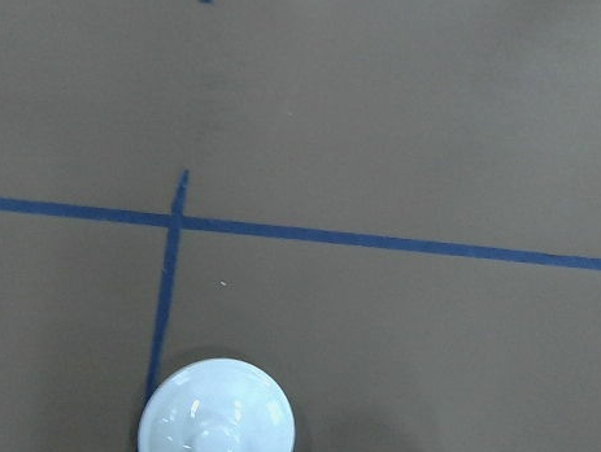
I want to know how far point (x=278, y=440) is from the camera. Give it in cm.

Its depth is about 44 cm.

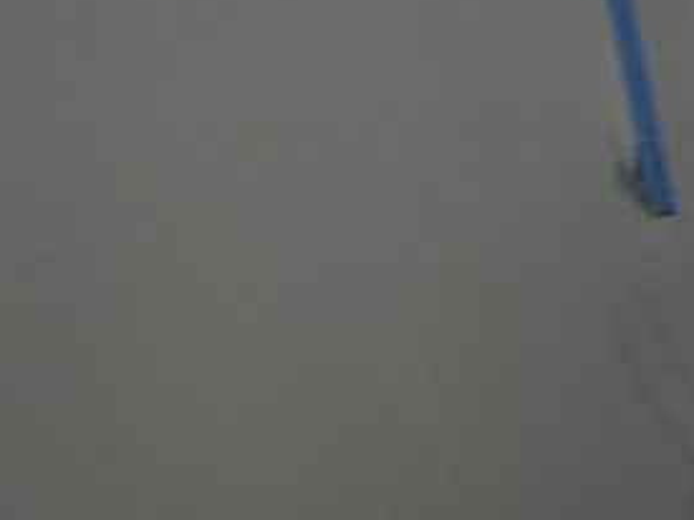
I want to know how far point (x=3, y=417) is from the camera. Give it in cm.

Its depth is about 45 cm.

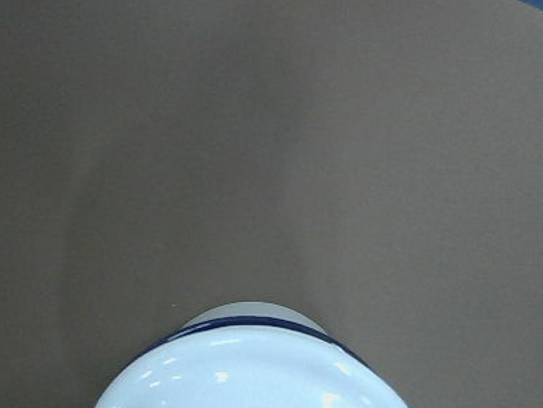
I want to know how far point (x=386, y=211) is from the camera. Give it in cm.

Its depth is about 31 cm.

